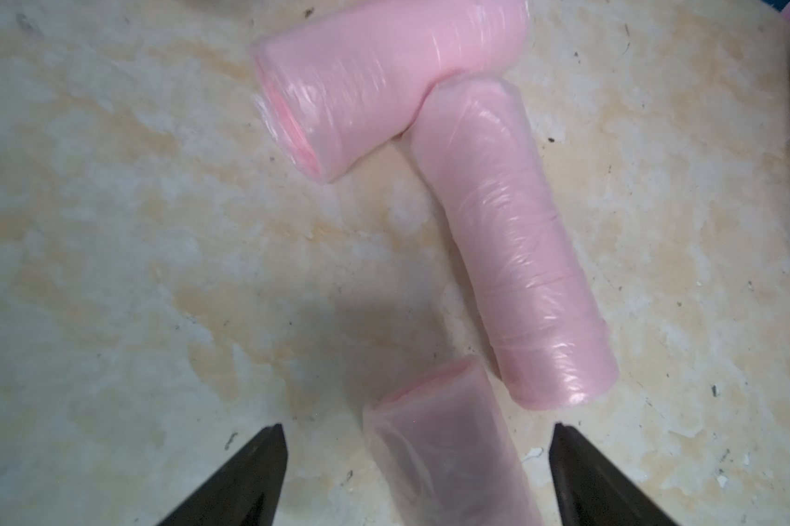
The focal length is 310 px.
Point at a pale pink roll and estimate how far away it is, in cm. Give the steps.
Pixel: (474, 151)
Edge pixels: (449, 80), (572, 405)
Span in the image = √((572 - 449)² + (405 - 80)²) = 347 px
Actual span ≈ 14.0 cm
Distance = focal length · actual span / span in the image = 310 · 14.0 / 347 = 12.5 cm
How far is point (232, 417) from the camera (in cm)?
13.1
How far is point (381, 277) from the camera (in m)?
0.160
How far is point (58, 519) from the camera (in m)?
0.112
